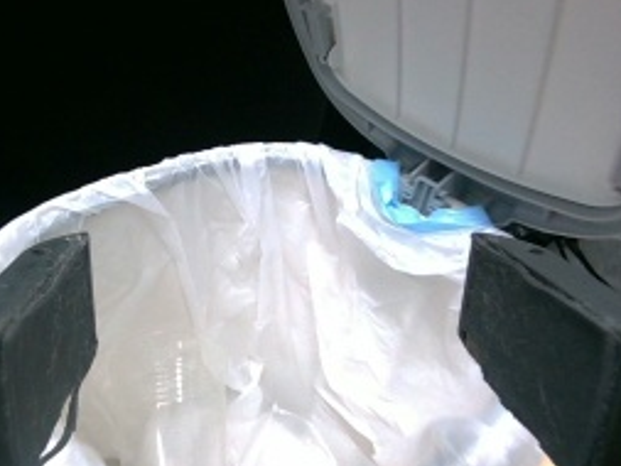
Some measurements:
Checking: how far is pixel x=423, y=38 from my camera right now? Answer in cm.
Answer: about 23.0 cm
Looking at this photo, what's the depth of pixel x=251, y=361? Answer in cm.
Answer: about 36.4 cm
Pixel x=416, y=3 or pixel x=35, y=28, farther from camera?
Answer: pixel x=35, y=28
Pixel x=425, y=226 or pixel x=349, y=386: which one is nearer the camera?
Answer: pixel x=425, y=226
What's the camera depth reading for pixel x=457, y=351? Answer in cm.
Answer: about 26.7 cm
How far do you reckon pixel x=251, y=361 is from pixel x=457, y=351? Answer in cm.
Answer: about 15.0 cm
